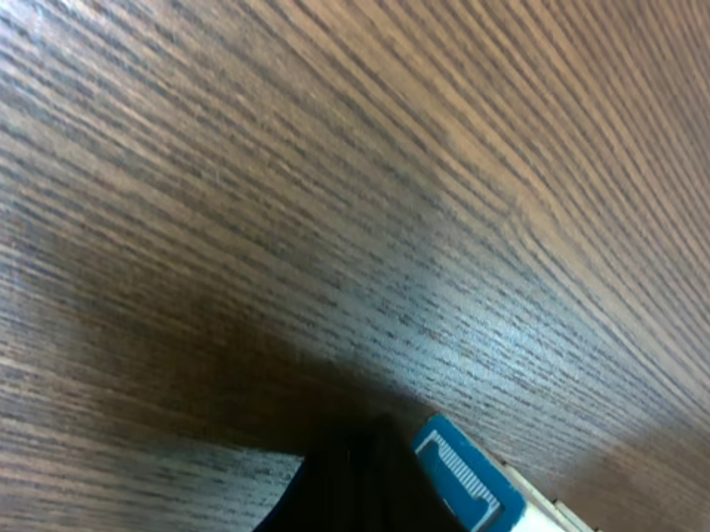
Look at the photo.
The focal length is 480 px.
[INFO] the point at (482,224) ↔ the point at (679,316) distance (cm): 8.2
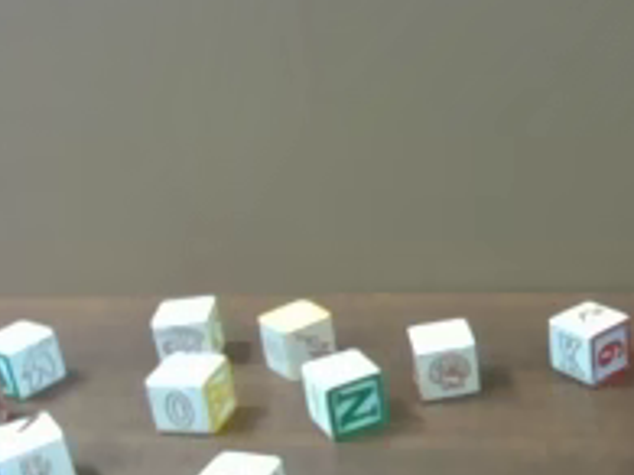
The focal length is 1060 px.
[INFO] the point at (404,265) ↔ the point at (164,60) distance (cm): 18.3
